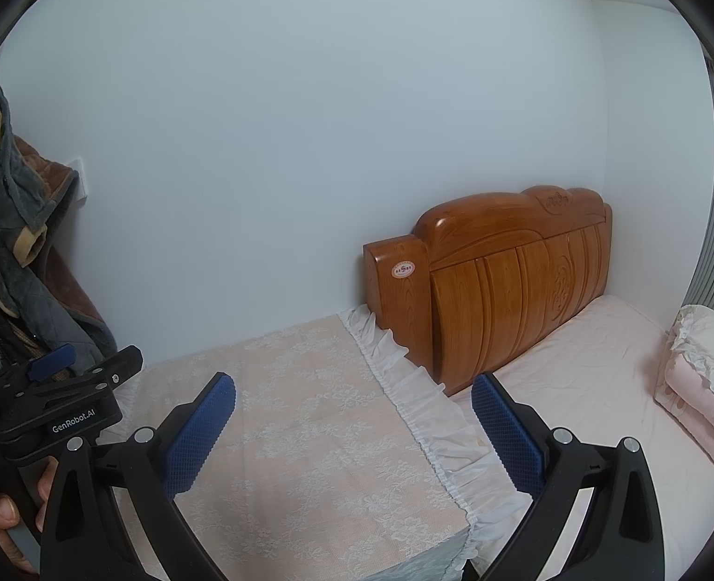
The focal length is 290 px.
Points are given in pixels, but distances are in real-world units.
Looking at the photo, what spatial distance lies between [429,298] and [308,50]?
0.643 meters

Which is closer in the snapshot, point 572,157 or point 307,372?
point 307,372

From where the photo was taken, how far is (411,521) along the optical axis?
30.1cm

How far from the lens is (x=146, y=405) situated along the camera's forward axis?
1.593 feet

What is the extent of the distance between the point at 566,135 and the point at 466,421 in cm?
114.3

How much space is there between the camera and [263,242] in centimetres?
59.8

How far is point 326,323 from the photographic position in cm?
72.5

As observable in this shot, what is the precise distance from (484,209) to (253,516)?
2.744 ft

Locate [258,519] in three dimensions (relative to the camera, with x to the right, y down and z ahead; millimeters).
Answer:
(-145, 340, 307)

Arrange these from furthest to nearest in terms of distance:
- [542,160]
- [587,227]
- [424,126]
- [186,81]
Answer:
1. [587,227]
2. [542,160]
3. [424,126]
4. [186,81]

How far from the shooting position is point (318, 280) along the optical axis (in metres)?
0.694

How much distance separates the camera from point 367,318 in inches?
27.87

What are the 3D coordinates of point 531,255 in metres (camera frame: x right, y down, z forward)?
(0.561, -0.115, 0.800)

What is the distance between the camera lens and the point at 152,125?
1.264 feet

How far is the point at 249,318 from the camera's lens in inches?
26.16

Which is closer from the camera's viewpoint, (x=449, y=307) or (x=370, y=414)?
(x=370, y=414)

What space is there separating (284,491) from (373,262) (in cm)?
48.3

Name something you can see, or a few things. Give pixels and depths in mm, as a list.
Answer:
- wooden headboard (503, 286): 762 mm
